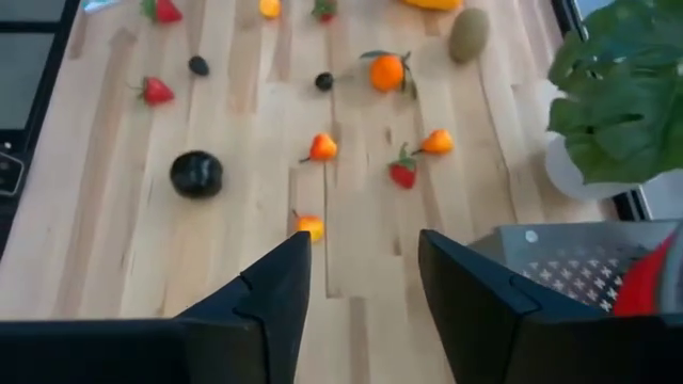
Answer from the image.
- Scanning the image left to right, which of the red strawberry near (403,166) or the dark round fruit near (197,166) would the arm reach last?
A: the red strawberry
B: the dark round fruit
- A
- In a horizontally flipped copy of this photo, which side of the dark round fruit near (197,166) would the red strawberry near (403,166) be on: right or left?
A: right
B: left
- B
